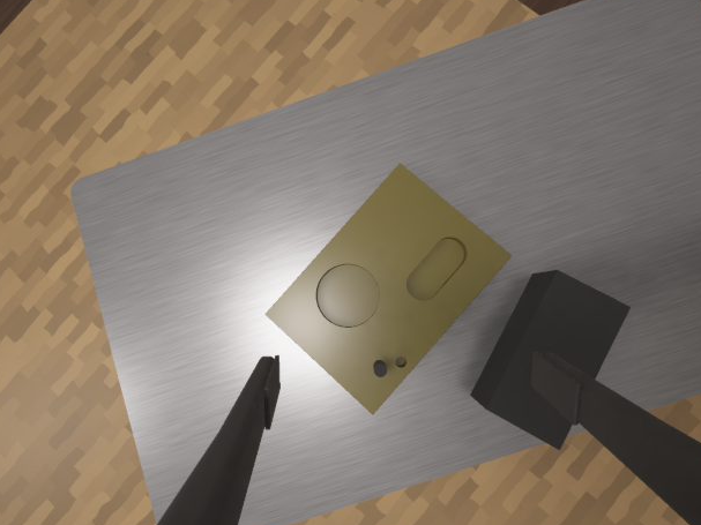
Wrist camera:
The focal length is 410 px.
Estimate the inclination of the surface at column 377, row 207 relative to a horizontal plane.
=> 0°.
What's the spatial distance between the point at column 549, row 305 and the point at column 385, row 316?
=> 122mm.
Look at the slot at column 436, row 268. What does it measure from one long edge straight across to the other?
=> 27mm.
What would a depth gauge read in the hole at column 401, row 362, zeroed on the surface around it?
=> 11mm.
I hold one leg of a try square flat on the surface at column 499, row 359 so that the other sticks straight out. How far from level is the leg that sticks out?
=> 0°.
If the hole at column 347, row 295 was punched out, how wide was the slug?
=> 53mm.
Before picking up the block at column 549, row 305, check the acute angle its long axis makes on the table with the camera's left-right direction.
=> 62°.
